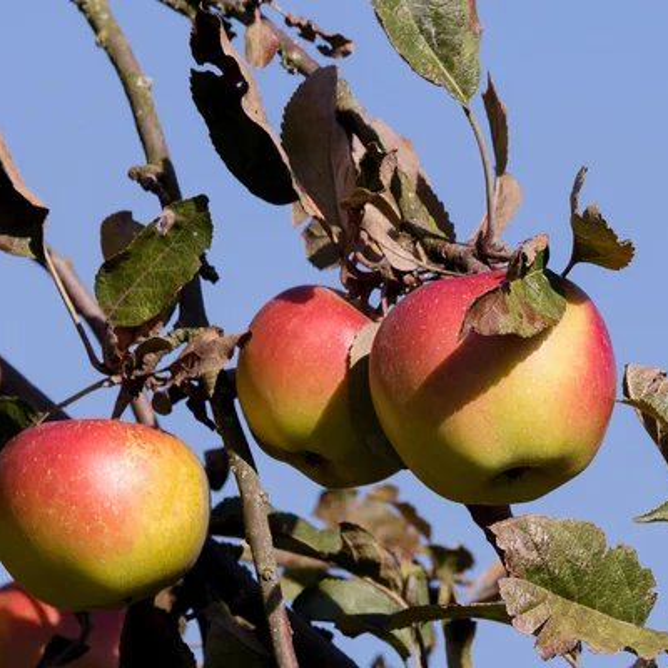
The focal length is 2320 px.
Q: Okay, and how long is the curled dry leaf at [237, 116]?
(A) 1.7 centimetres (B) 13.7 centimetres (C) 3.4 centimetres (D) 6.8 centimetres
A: D
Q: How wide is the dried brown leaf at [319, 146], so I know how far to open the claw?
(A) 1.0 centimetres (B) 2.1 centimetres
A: B
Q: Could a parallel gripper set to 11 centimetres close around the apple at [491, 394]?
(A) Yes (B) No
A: A
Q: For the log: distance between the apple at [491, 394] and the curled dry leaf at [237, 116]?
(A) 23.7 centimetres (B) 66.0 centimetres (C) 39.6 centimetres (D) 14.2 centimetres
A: D
